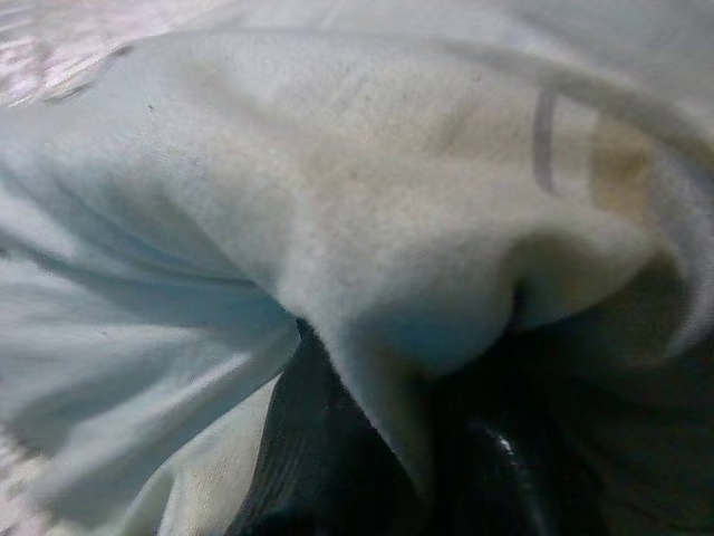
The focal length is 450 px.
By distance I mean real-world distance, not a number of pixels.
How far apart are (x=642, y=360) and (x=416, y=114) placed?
49 millimetres

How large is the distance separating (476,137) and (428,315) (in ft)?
0.09

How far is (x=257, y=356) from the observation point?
9.7 centimetres

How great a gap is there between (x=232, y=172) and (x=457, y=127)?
33 mm

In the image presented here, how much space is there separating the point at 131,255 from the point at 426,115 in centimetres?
6.7

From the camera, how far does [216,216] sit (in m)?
0.06

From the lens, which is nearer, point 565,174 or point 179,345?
point 565,174

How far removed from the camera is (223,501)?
0.08 metres

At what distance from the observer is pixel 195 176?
6.3 cm

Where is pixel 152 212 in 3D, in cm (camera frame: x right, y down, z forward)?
(-3.3, -0.8, 7.4)

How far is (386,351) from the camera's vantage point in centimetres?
5.8

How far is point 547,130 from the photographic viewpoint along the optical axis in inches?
2.61

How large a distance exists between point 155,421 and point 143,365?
0.01m

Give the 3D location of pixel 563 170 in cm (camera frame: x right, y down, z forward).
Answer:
(2.9, -1.3, 6.4)

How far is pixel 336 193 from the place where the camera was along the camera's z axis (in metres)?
0.06

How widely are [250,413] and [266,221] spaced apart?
50 millimetres

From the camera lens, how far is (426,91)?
70mm

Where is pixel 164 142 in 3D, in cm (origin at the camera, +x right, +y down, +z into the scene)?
(-2.9, -1.8, 6.8)

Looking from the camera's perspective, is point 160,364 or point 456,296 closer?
point 456,296

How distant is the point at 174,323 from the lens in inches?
4.03

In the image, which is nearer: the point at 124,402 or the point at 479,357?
the point at 479,357
